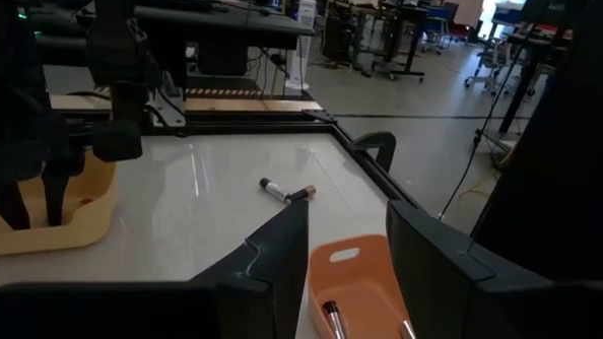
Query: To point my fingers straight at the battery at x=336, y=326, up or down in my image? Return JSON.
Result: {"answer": "down"}
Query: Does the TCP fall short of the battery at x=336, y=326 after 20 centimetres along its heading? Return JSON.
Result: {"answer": false}
